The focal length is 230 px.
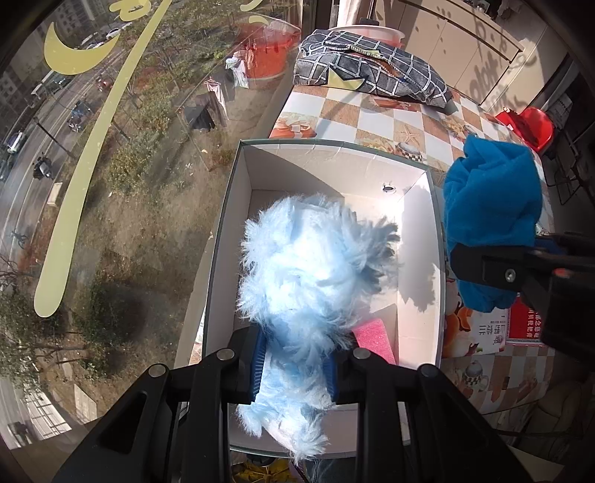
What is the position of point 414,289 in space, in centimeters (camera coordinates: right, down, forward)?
(13.6, 4.0, 22.5)

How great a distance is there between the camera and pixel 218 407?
5.1cm

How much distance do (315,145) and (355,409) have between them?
30.7 cm

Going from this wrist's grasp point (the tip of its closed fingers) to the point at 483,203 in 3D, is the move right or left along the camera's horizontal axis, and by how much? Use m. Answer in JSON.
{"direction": "right", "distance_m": 0.069}

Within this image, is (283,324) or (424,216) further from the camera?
(424,216)

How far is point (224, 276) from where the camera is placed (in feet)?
0.648

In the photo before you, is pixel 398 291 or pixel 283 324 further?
pixel 398 291

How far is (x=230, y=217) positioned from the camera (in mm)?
202

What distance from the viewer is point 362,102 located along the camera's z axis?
0.348 metres

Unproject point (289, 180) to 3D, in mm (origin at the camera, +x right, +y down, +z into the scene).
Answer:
(-3, -90, 271)

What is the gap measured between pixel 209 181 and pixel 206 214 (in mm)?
204

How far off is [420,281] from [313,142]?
18.0 centimetres

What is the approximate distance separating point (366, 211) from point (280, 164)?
12.9 cm

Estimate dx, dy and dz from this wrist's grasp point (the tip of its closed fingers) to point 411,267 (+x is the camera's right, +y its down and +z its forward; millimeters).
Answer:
(138, -19, 107)

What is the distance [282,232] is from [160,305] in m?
1.167

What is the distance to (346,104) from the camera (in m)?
0.344

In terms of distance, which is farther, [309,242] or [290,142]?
[290,142]

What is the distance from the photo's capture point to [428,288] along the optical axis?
197mm

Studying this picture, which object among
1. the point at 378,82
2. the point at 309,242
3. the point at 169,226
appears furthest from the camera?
the point at 169,226

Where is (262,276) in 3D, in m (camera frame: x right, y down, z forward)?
(-0.011, 0.009, 0.088)

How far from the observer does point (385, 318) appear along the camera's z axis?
258 mm

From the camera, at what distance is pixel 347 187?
275mm

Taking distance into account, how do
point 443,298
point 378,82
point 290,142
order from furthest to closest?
1. point 378,82
2. point 290,142
3. point 443,298

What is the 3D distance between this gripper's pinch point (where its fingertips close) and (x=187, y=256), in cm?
108.2

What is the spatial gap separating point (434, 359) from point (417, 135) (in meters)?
0.374

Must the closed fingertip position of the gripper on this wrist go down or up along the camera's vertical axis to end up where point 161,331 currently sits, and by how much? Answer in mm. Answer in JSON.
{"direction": "down", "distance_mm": 360}

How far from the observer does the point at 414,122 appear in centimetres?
34.1
